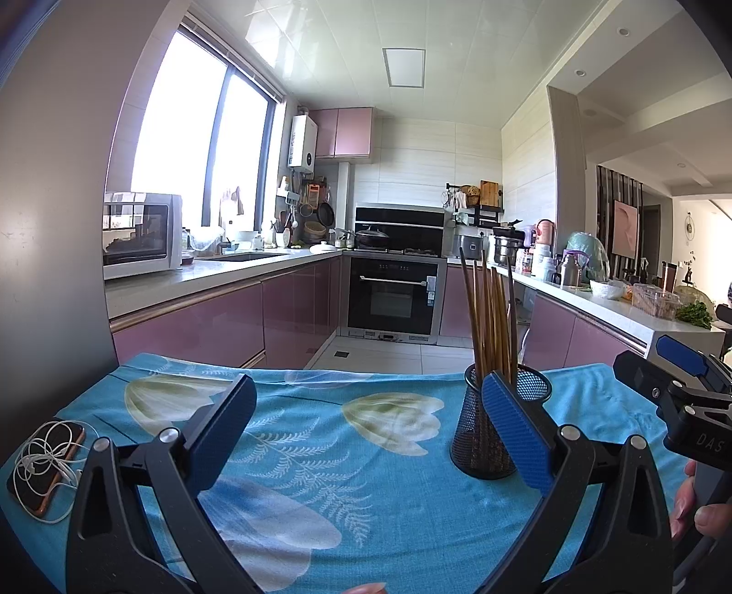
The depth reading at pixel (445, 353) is 2.3 meters.
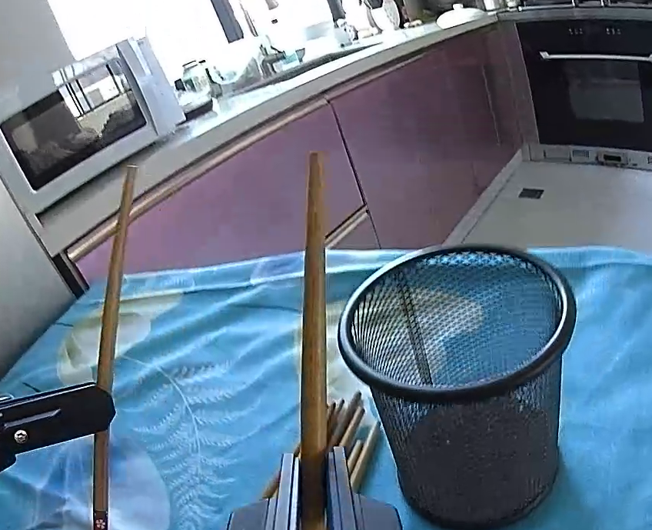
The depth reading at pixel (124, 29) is 1.4 meters.
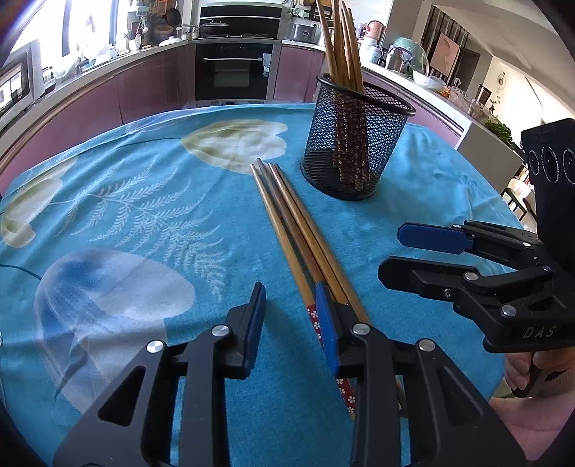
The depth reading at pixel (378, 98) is 0.2 meters.
